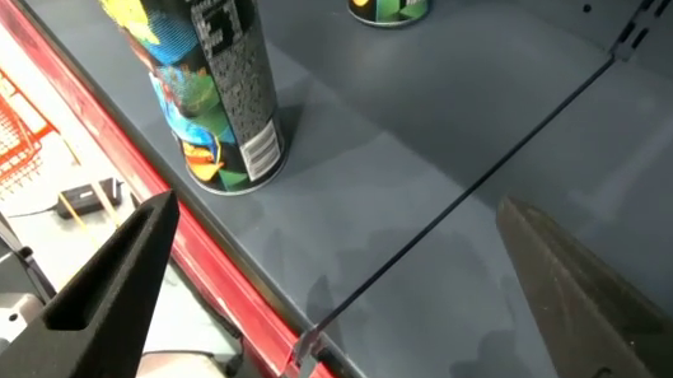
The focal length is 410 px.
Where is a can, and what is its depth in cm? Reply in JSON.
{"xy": [192, 28], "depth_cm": 15.8}
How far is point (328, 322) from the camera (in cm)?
21.9
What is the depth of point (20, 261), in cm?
36.1
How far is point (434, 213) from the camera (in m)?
0.24
